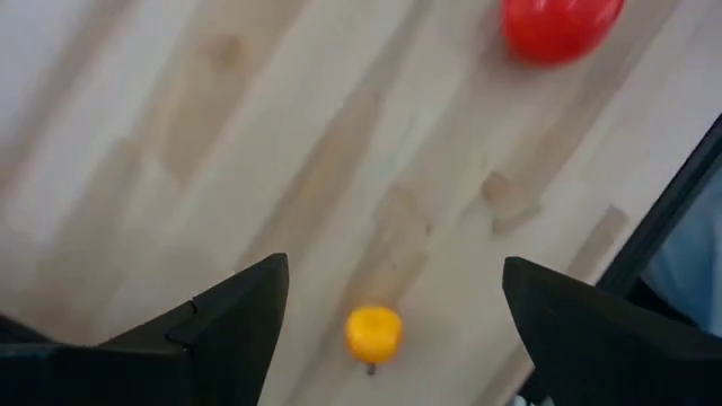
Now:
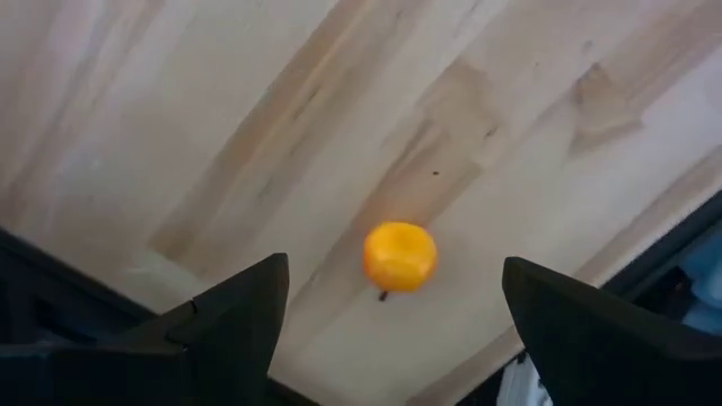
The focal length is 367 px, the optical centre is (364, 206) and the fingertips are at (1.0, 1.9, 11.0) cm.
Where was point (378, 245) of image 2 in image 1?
[354, 326]
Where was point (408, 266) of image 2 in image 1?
[379, 339]
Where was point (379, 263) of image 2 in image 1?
[356, 341]
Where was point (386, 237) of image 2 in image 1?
[359, 319]
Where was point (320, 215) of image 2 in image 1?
[311, 309]
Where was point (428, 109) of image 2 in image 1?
[378, 220]
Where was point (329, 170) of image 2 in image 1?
[313, 273]
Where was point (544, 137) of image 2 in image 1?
[468, 226]
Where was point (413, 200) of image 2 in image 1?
[379, 287]
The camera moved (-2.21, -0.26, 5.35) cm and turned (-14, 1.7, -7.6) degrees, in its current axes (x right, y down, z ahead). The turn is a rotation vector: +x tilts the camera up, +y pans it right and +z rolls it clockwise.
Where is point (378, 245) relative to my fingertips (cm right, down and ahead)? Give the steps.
Same point in image 1: (354, 326)
Lens distortion: small
With the camera's turn undone = (354, 326) rotated by (14, -1.7, 7.6) degrees = (334, 230)
Disparity in x = 334 - 378 = -44 px
Pixels from centre = 334 - 364 = -30 px
Depth = (focal length * move right - pixels from centre * move ahead) / disparity = (367 * (-2.21) - (-30) * 5.35) / (-44) = (-811.07 - (-160.5)) / (-44) = -650.57 / (-44) = 14.8 cm
Right of the camera = (x - centre x) * depth / focal length = (378 - 364) * 14.8 / 367 = 0.6 cm
Down from the camera = (y - centre y) * depth / focal length = (245 - 206) * 14.8 / 367 = 1.6 cm
Offset = (right, down, depth) - fingertips = (0.6, 1.6, 14.8) - (1.0, 1.9, 11.0) = (-0.4, -0.3, 3.8) cm
If I closed now, would that point be between the fingertips? no
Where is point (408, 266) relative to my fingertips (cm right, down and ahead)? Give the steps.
Same point in image 1: (379, 339)
Lens distortion: small
With the camera's turn undone = (379, 339) rotated by (14, -1.7, 7.6) degrees = (357, 244)
Disparity in x = 357 - 408 = -51 px
Pixels from centre = 357 - 364 = -7 px
Depth = (focal length * move right - pixels from centre * move ahead) / disparity = (367 * (-2.21) - (-7) * 5.35) / (-51) = (-811.07 - (-37.45)) / (-51) = -773.62 / (-51) = 15.2 cm
Right of the camera = (x - centre x) * depth / focal length = (408 - 364) * 15.2 / 367 = 1.8 cm
Down from the camera = (y - centre y) * depth / focal length = (266 - 206) * 15.2 / 367 = 2.5 cm
Offset = (right, down, depth) - fingertips = (1.8, 2.5, 15.2) - (1.0, 1.9, 11.0) = (0.8, 0.6, 4.2) cm
If I closed now, would that point be between the fingertips? no
